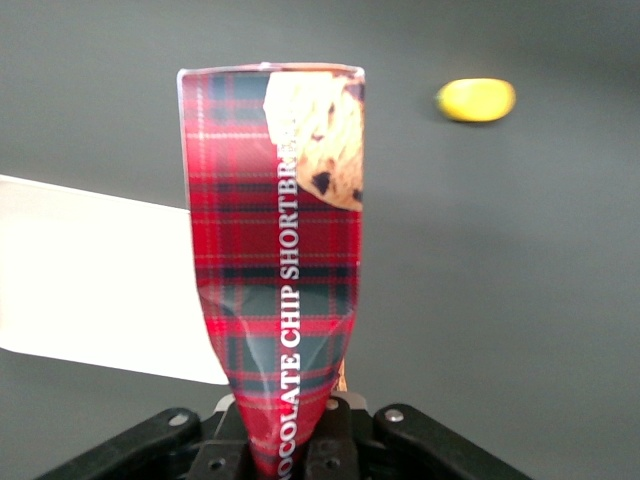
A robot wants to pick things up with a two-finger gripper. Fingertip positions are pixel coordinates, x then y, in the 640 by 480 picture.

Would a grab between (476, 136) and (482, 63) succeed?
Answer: Yes

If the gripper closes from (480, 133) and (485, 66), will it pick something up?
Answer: Yes

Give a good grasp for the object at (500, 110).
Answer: [[472, 129], [478, 71]]

